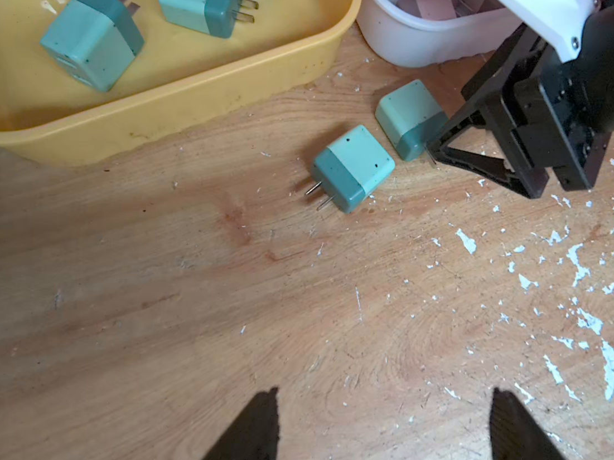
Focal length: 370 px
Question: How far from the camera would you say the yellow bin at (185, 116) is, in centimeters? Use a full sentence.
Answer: From where the picture was taken, the yellow bin at (185, 116) is about 24.8cm away.

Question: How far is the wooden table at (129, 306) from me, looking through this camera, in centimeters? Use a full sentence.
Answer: The z-distance from the camera to the wooden table at (129, 306) is 25.4cm.

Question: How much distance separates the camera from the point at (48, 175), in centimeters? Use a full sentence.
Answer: The distance between the lens and the point at (48, 175) is 26.9cm.

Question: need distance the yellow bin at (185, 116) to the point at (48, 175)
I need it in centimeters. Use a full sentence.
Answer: The distance of the yellow bin at (185, 116) from the point at (48, 175) is about 9.3cm.

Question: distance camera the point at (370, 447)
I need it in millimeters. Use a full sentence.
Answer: The z-distance from the camera to the point at (370, 447) is 240mm.

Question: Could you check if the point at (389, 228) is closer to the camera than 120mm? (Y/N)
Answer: N

